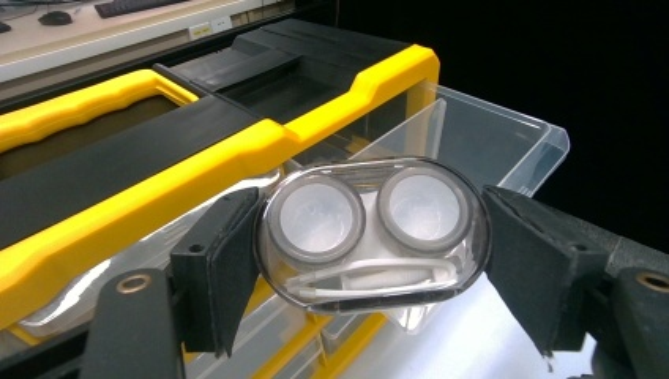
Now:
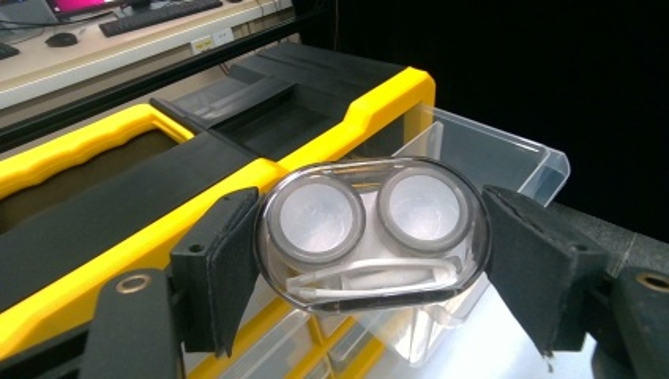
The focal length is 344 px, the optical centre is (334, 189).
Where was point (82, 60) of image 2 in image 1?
[78, 40]
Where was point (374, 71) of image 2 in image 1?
[379, 47]
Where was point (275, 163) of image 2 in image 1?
[281, 125]
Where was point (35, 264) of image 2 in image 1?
[37, 208]
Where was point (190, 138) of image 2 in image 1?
[194, 100]
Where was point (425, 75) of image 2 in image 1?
[430, 52]
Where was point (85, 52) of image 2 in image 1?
[81, 32]
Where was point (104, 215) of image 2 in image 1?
[108, 166]
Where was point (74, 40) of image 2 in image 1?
[69, 19]
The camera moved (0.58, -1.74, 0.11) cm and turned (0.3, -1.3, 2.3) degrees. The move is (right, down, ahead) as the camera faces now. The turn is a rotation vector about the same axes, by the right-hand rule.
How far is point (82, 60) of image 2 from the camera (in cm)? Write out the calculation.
Same point in image 1: (78, 40)
Lens distortion: small
Without the rotation = (78, 40) rotated by (-0.3, 1.3, -2.3) degrees = (85, 55)
Parallax in y = 55 − 60 = -5 px, too small to triangulate
Depth ≈ 103.3 cm
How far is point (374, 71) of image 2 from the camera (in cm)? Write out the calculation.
Same point in image 1: (379, 47)
Lens distortion: small
Without the rotation = (379, 47) rotated by (-0.3, 1.3, -2.3) degrees = (381, 47)
Parallax in y = 47 − 71 = -24 px
Pixels from centre = 47 − 189 = -142 px
Depth = (focal length × move down − pixels from centre × move ahead) / parallax = (344 × (-1.74) − (-142) × 0.11) / (-24) = (-598.56 − (-15.62)) / (-24) = -582.94 / (-24) = 24.3 cm
